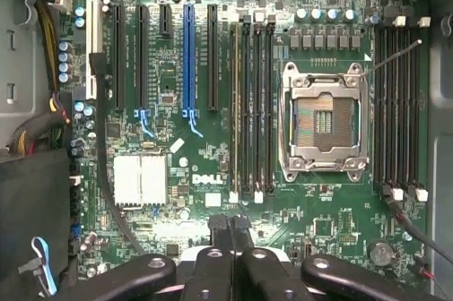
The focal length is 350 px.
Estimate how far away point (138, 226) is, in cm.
31.0
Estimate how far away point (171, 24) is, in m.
0.306
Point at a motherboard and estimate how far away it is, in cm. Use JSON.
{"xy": [257, 106], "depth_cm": 30.5}
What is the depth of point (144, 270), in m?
0.096
